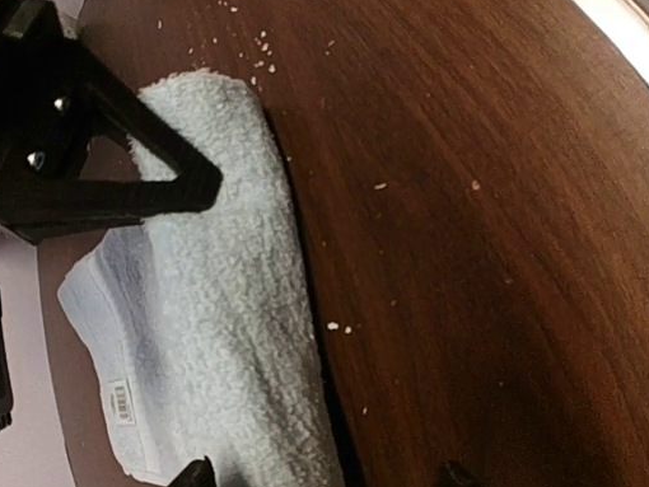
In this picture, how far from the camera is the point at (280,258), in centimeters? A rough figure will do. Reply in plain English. Along the camera's viewing axis, the point at (280,258) is 15cm out.
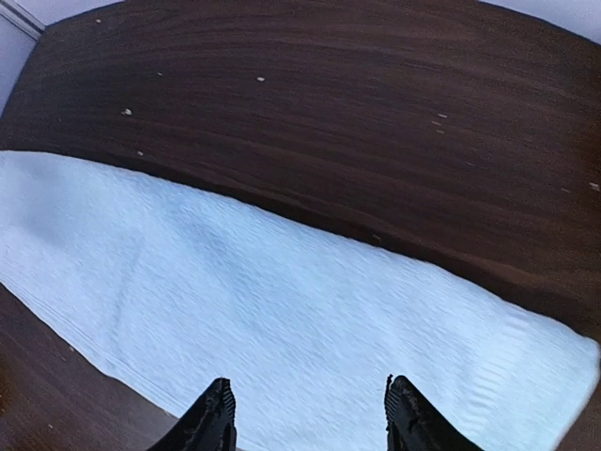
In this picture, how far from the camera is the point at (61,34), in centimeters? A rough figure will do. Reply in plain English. Along the camera's viewing axis, the point at (61,34) is 34cm out.
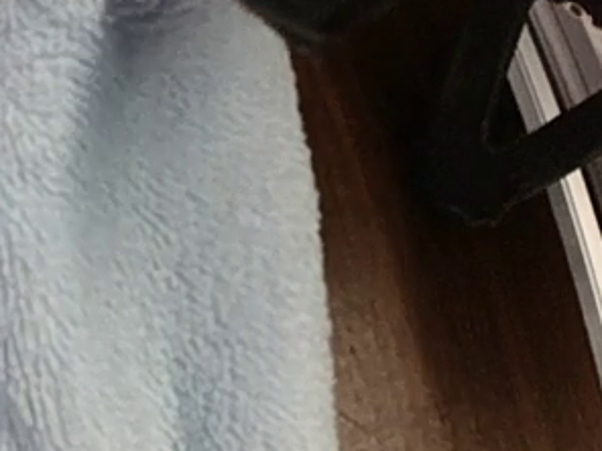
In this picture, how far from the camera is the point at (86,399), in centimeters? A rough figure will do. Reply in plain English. Along the camera's viewing axis, the point at (86,399) is 9cm out.
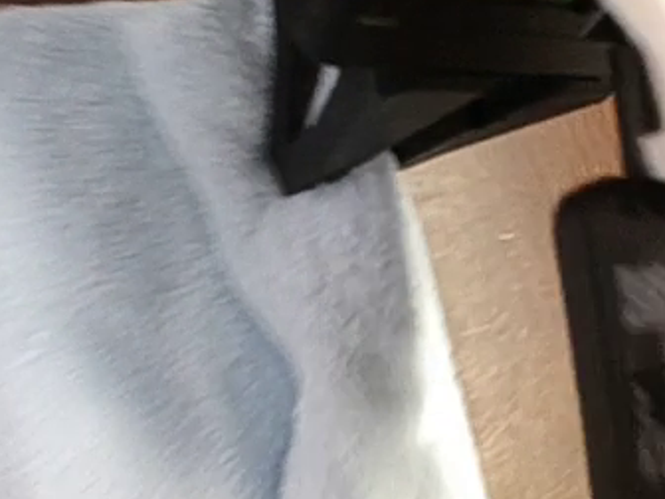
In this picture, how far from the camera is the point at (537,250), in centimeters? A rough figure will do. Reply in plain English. Along the camera's viewing axis, the point at (537,250) is 21cm out.
